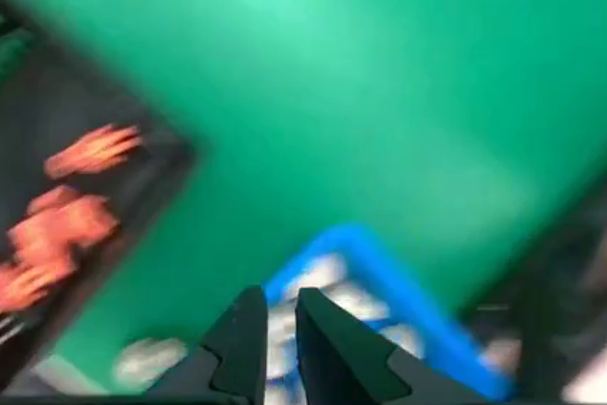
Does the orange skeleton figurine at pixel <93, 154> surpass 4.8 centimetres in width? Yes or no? no
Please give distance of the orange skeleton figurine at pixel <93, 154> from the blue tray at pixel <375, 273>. 15.6 centimetres
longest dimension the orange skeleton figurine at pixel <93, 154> 4.9 centimetres
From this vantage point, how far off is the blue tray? 24.0 centimetres
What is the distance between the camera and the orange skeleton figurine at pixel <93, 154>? 23.0 centimetres
